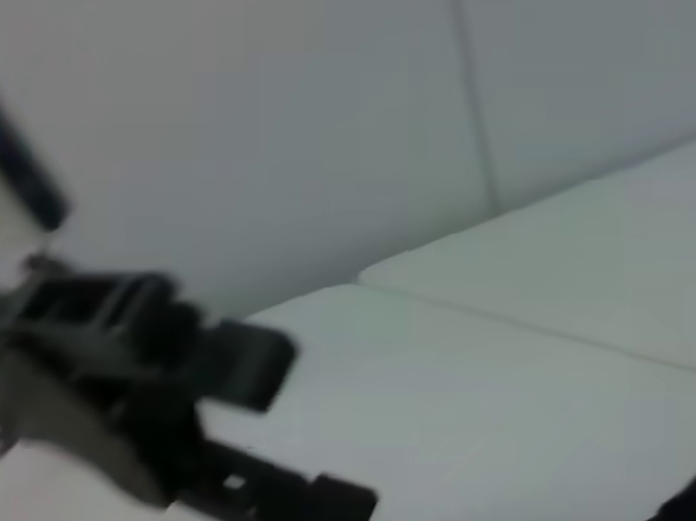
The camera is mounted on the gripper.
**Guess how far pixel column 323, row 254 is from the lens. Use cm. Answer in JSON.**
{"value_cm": 86.4}

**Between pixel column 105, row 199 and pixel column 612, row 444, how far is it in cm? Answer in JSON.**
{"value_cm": 45.0}

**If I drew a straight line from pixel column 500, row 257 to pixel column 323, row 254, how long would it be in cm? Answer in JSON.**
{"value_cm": 15.5}

